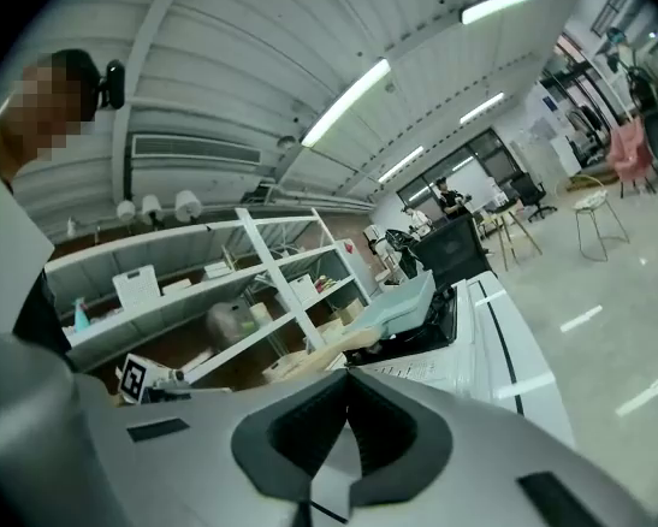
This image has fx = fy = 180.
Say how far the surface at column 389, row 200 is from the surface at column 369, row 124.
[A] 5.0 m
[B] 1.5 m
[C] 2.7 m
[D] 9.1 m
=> C
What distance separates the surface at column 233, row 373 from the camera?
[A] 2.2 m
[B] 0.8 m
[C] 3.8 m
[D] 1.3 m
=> D
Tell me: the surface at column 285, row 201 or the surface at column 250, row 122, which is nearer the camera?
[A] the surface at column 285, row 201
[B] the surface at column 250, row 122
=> B
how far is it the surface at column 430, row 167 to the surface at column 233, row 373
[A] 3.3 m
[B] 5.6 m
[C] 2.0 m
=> B
